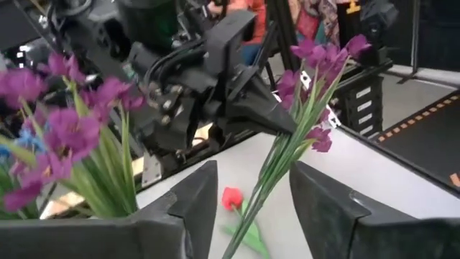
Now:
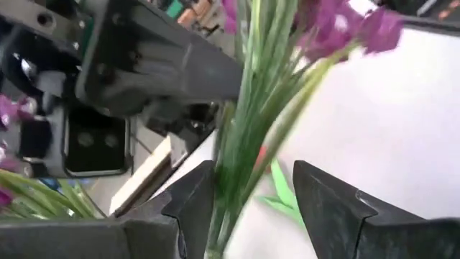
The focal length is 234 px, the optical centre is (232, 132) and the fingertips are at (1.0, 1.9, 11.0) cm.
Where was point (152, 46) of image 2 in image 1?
[253, 94]
